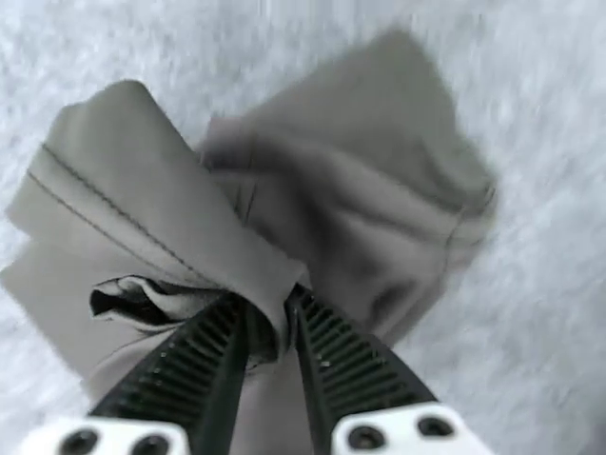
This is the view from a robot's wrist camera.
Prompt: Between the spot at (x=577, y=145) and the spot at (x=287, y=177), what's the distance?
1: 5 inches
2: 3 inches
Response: 1

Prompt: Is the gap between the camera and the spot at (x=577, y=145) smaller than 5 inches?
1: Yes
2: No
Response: 2

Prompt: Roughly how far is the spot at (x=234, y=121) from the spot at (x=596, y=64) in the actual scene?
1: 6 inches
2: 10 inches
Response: 1

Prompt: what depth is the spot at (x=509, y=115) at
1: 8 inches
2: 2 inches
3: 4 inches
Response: 1

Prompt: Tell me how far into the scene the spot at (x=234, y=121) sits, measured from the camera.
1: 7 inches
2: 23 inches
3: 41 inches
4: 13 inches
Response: 1

